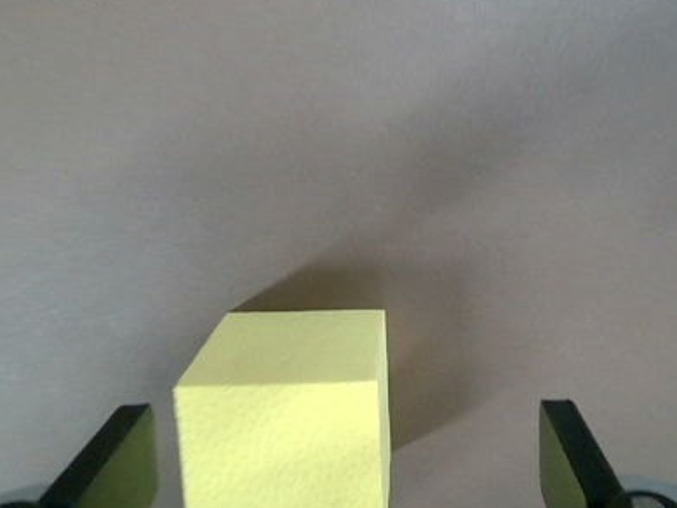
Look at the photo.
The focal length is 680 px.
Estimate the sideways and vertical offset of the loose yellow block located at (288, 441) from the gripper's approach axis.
It's 20 millimeters to the left and 23 millimeters down in the gripper's frame.
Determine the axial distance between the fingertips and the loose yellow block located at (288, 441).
About 31 millimeters, forward only.
